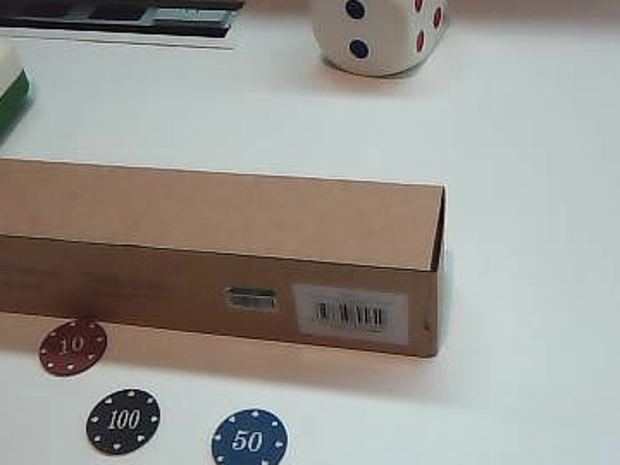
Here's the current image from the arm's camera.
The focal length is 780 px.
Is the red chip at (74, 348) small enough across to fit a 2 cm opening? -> No.
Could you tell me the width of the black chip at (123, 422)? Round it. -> 4 cm.
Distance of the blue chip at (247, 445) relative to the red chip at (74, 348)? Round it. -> 13 cm.
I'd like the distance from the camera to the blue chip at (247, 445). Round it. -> 39 cm.
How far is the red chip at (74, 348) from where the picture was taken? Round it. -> 45 cm.
